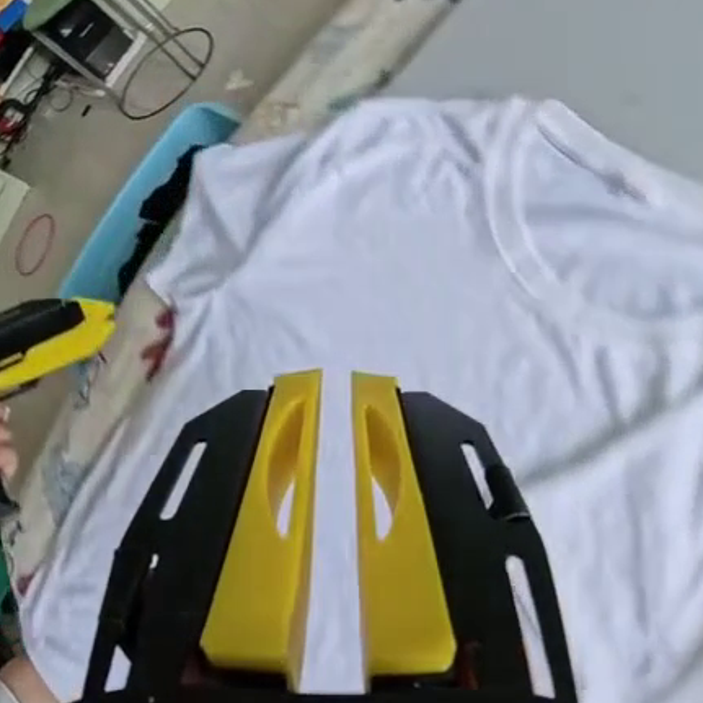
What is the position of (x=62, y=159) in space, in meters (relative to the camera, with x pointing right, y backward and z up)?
(-1.287, -1.762, 0.894)

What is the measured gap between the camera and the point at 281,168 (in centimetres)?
39.6

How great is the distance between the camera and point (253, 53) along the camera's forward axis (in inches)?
56.40

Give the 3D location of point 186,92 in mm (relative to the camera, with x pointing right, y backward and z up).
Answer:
(-599, -1518, 972)

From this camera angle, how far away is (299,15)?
1.40 metres

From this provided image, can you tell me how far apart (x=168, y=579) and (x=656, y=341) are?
29.8 cm

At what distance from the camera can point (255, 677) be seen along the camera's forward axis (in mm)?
56

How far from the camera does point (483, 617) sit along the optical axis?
0.06 metres

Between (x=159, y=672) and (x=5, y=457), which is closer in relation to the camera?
(x=159, y=672)

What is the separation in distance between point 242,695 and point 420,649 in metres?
0.03

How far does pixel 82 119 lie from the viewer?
5.841ft

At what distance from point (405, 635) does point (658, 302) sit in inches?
11.39

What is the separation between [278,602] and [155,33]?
2.40 meters

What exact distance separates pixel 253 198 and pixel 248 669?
1.314 feet

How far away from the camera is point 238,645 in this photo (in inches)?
2.22

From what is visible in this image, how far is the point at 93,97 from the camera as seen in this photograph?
1.79 m

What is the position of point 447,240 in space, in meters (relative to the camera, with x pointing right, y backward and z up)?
(0.069, -0.327, 0.081)

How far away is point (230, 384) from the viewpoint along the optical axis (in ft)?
1.20
